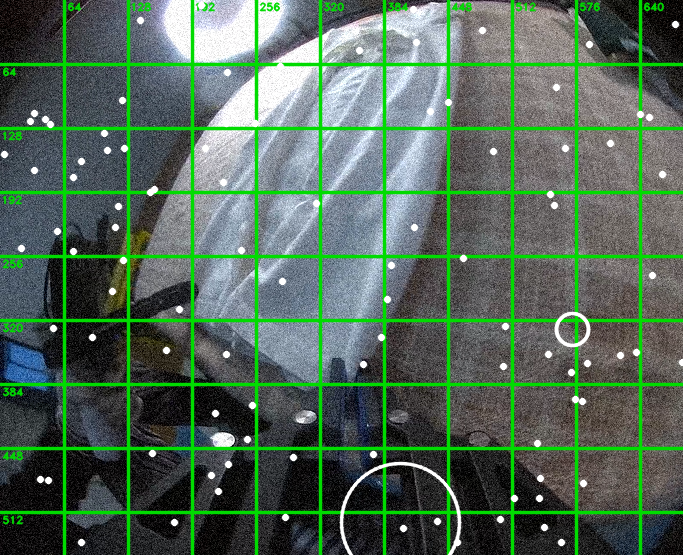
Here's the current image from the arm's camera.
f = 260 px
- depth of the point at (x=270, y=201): 7.0 inches.
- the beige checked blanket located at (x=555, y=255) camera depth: 3.5 inches.
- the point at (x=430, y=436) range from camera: 2.5 inches.
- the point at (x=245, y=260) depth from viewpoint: 6.5 inches.
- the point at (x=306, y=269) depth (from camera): 5.2 inches.
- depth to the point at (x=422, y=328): 4.5 inches.
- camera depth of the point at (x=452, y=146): 5.2 inches.
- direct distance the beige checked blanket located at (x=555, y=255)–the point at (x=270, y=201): 7.1 inches.
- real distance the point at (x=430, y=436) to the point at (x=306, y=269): 3.8 inches.
